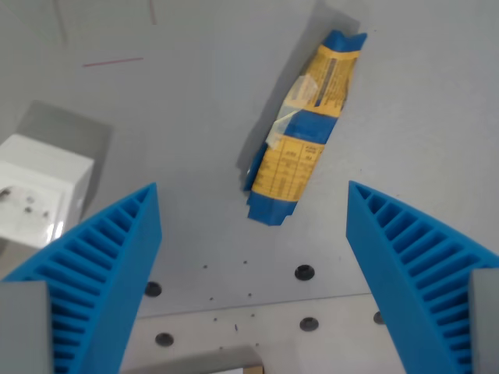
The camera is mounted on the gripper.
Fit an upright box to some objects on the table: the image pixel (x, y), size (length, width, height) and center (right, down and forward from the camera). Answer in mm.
blue and yellow packet: [277, 176]; [149, 41, 35]; [37, -43, 350] mm

